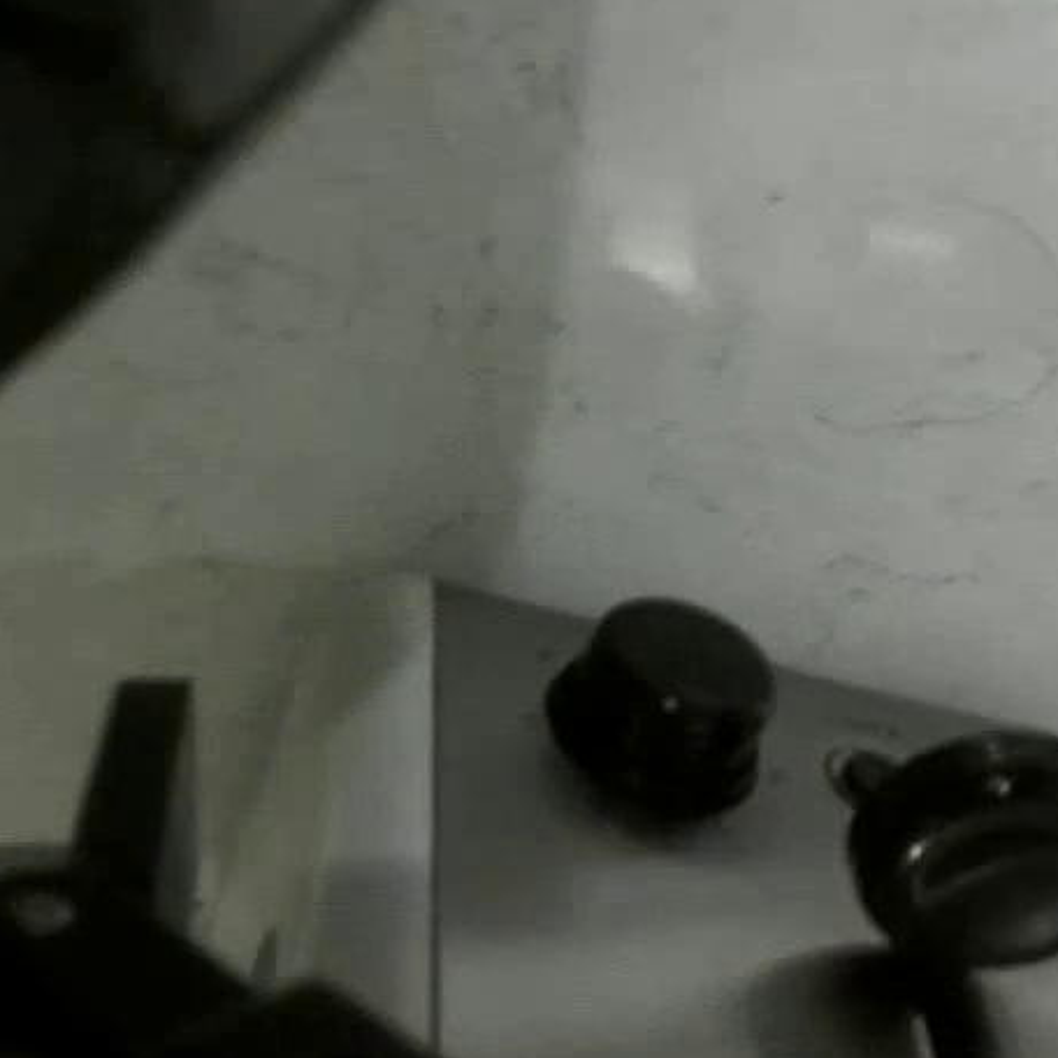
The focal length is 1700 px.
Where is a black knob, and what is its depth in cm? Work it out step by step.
Pixel: (657, 704)
Endpoints: (590, 645), (754, 778)
Size in the image = sqrt((754 - 590)**2 + (778 - 645)**2) = 211 px
Actual size ~ 2.7 cm
Distance = focal length * actual size / size in the image = 1700 * 2.7 / 211 = 21.8 cm
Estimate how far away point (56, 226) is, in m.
0.067
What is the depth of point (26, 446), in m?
0.263
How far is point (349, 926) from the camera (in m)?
0.196
